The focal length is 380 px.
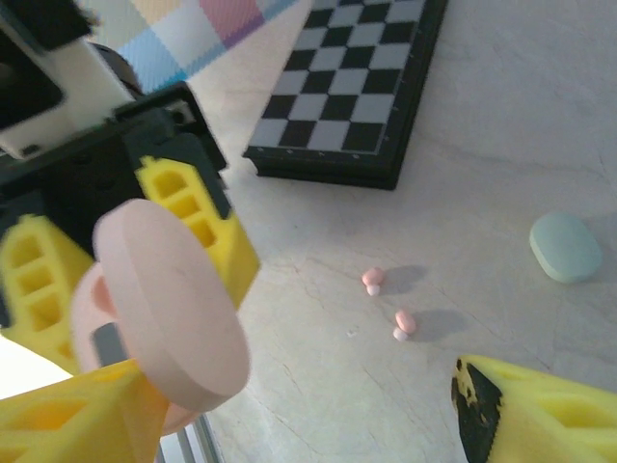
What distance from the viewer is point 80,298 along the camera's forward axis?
0.386 ft

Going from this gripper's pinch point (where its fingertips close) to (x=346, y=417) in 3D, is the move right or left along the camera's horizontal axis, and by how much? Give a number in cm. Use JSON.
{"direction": "right", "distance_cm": 3.5}

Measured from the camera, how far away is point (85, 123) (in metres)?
0.154

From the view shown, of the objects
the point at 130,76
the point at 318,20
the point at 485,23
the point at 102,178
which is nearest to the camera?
the point at 102,178

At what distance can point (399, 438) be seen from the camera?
1.005ft

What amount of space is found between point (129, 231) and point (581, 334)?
0.342m

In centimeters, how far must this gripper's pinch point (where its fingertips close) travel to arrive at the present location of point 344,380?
26.8

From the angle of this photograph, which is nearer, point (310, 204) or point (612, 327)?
point (612, 327)

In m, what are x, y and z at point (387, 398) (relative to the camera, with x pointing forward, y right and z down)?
(0.322, 0.071, 0.142)

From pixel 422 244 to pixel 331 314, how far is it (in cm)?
11.4

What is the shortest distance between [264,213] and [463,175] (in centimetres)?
22.4

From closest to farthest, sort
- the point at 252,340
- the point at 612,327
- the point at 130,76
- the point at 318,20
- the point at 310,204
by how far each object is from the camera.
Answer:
the point at 130,76 < the point at 612,327 < the point at 252,340 < the point at 310,204 < the point at 318,20

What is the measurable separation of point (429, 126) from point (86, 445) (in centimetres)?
44.0

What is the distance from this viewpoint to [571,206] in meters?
0.341

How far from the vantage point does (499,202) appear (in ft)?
1.199

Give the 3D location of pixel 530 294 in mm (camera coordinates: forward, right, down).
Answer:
(321, 193, 53)

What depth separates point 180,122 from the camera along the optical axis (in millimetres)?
164

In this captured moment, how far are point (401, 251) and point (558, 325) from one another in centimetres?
14.3

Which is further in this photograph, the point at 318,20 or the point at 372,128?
the point at 318,20

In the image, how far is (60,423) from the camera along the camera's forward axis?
72 mm

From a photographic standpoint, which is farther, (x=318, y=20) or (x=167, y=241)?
(x=318, y=20)

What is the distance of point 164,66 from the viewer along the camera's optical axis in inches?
26.13

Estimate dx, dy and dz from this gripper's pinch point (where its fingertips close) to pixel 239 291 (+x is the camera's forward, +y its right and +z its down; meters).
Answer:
(0.042, -0.024, -0.014)

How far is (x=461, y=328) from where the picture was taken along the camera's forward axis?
32.7 centimetres

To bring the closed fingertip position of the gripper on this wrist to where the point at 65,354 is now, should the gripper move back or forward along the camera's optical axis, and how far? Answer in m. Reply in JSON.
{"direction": "forward", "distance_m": 0.025}

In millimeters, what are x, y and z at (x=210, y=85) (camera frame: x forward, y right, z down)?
(609, -151, -238)
